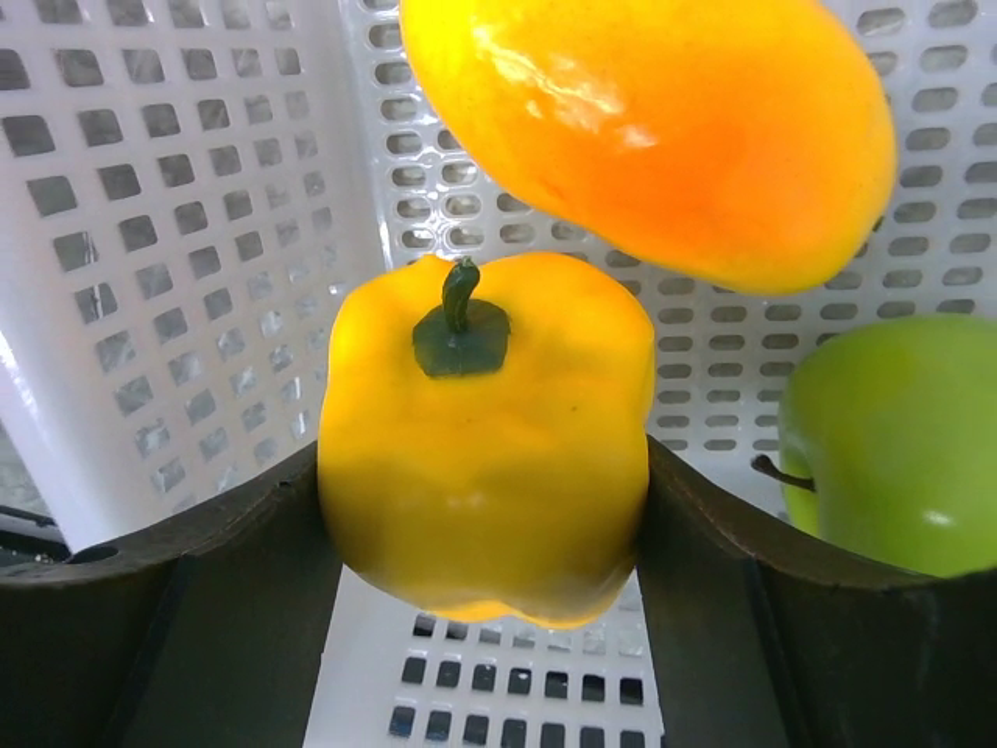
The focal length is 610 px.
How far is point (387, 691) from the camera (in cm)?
17.3
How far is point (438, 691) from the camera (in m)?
0.174
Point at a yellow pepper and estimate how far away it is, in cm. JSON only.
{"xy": [483, 443], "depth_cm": 10.5}
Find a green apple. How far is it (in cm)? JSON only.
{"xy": [888, 412], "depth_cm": 13.4}
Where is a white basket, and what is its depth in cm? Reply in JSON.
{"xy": [220, 162], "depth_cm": 14.4}
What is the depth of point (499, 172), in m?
0.139
